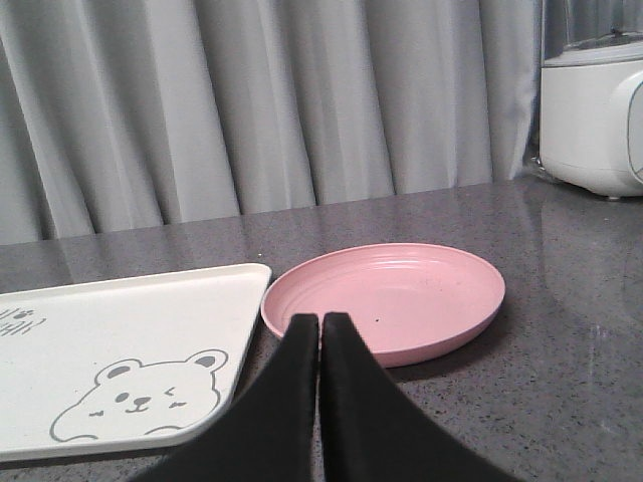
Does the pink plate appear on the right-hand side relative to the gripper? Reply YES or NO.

YES

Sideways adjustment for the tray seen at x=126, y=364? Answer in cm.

Left 15.6 cm

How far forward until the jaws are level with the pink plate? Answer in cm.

27.9 cm

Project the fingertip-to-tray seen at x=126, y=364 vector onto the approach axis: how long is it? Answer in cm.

24.0 cm

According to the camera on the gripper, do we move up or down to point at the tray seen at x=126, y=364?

Down

